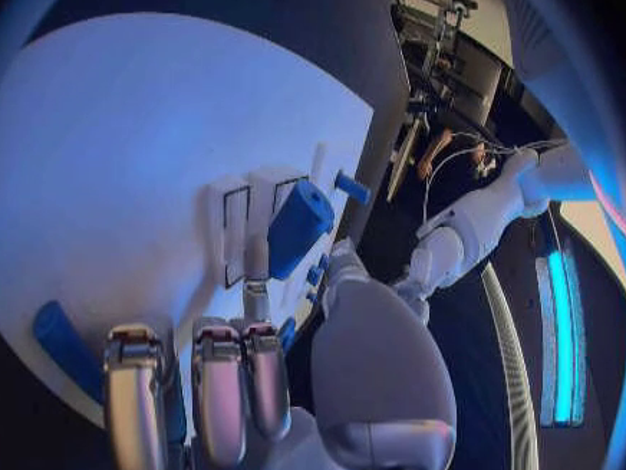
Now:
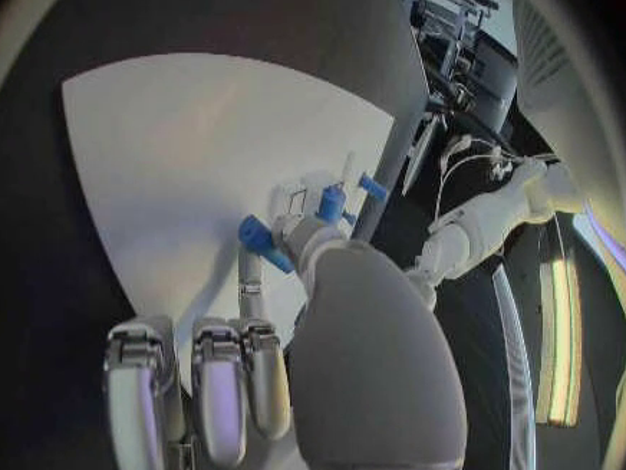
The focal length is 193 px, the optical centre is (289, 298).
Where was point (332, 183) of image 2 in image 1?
[297, 178]
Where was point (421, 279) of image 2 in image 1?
[412, 291]
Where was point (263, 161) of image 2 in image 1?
[179, 151]
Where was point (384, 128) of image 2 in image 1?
[362, 122]
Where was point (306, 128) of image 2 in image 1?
[247, 104]
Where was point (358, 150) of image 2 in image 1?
[331, 142]
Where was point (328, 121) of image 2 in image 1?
[282, 97]
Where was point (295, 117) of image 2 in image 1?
[225, 87]
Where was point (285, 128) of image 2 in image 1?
[210, 103]
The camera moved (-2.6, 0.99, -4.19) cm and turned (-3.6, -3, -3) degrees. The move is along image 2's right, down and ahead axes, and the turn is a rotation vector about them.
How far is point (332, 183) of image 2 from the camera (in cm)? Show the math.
Match in image 1: (297, 178)
Lens distortion: too large to triangulate
Depth ≈ 15.8 cm
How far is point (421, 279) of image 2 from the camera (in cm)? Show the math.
Match in image 1: (412, 291)
Lens distortion: too large to triangulate
Depth ≈ 34.9 cm
